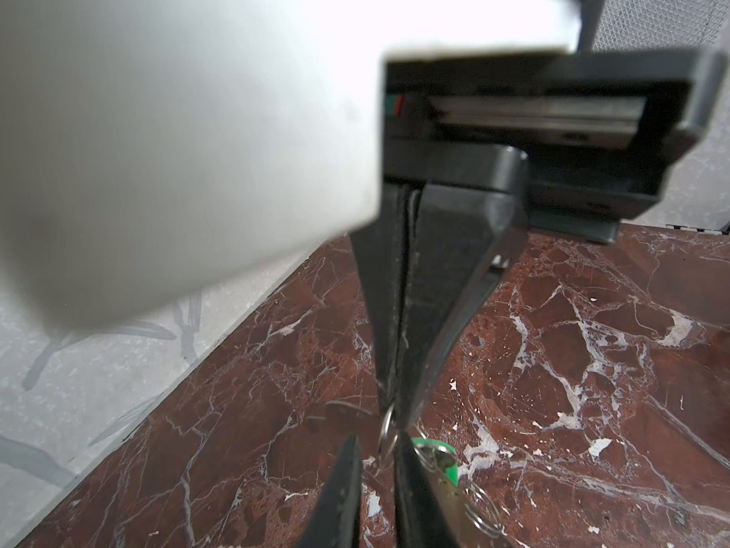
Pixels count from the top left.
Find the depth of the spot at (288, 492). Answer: 35.8 centimetres
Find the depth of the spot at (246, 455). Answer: 40.2 centimetres
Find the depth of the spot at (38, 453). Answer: 42.7 centimetres
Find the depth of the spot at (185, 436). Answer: 44.4 centimetres
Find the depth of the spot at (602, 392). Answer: 34.5 centimetres
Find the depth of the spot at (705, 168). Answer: 47.8 centimetres
